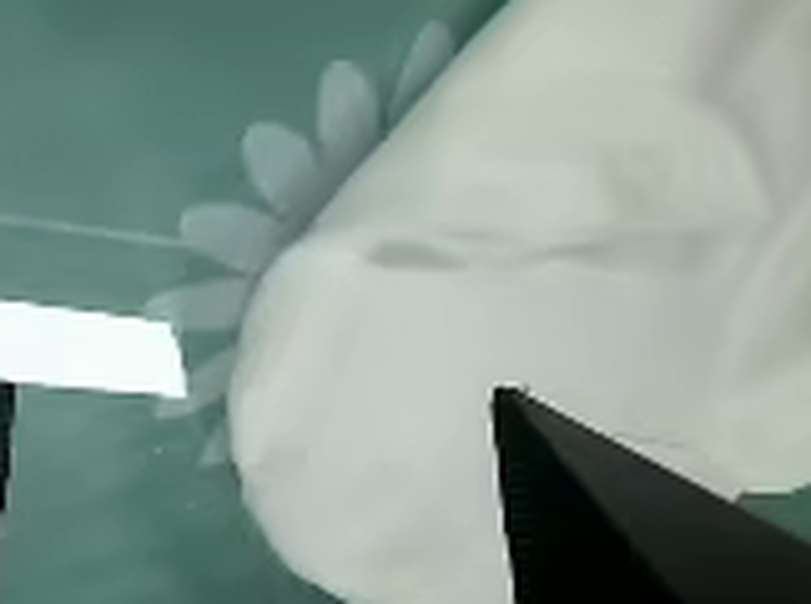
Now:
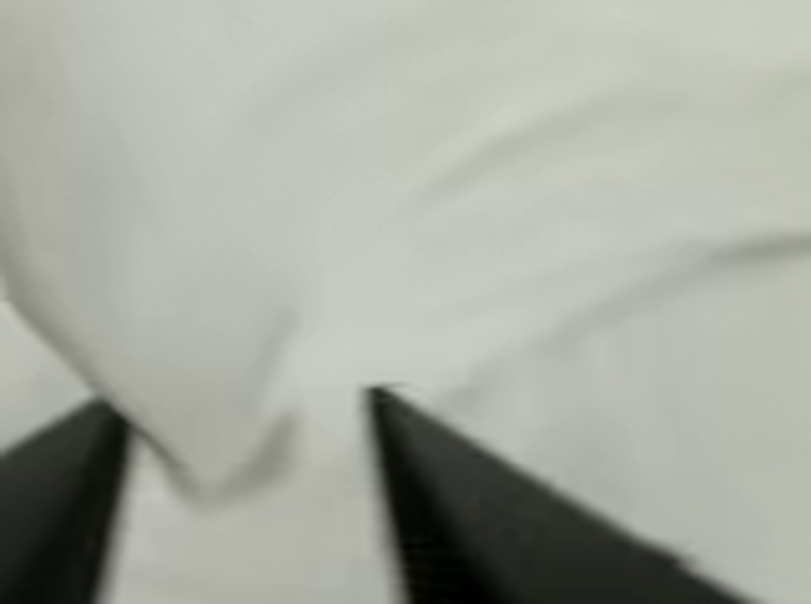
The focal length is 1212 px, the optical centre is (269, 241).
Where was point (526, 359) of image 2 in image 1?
out of view
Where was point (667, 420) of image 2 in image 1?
[759, 71]
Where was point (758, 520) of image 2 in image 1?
[772, 222]
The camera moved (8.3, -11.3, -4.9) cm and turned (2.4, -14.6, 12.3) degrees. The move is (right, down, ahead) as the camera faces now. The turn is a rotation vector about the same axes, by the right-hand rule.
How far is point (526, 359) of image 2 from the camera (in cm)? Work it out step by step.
Same point in image 1: out of view, so can't triangulate
Depth by eye ≈ 29.4 cm
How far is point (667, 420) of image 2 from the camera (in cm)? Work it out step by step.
Same point in image 1: (759, 71)
Lens distortion: small
Without the rotation = (759, 71) rotated by (-2.4, 14.6, -12.3) degrees = (1109, -49)
Parallax in y = -49 − 420 = -469 px
Pixels from centre = -49 − 241 = -290 px
Depth = (focal length × move down − pixels from centre × move ahead) / parallax = (1212 × (-11.3) − (-290) × (-4.9)) / (-469) = (-13695.6 − 1421) / (-469) = -15116.6 / (-469) = 32.2 cm
